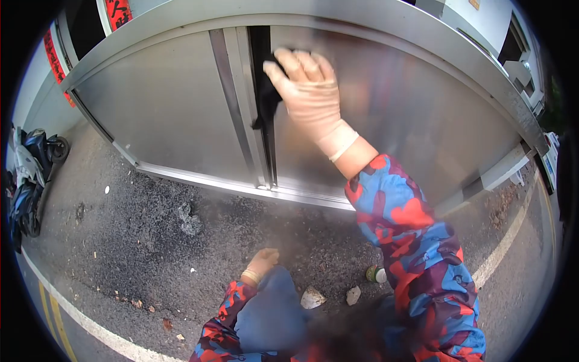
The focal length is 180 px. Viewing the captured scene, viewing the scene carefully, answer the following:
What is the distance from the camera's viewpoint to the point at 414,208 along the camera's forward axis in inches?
8.46

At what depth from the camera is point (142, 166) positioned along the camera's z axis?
67.4 cm

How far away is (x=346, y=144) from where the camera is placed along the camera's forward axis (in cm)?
25.9

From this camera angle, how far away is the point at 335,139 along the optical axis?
0.260 meters

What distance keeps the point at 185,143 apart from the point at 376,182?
38.96 inches

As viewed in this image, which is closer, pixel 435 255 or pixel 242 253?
pixel 435 255

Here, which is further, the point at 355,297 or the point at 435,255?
the point at 355,297

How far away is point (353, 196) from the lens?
10.20 inches

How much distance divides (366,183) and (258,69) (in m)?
0.235

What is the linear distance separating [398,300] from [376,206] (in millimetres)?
149

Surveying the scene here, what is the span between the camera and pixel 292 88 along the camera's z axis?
0.218 metres

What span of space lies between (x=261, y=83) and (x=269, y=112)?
0.204ft

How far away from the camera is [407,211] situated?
8.55 inches

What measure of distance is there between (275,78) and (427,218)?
0.954 ft

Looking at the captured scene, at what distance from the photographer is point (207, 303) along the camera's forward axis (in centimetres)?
61.6

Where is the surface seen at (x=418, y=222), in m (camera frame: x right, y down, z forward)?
(0.182, 0.060, 0.207)

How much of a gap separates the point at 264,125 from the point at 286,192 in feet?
1.101

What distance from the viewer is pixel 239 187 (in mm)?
654

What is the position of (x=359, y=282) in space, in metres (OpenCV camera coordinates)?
(0.307, 0.448, 0.671)

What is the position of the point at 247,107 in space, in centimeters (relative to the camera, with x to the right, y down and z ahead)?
(-7.6, -13.1, 31.0)
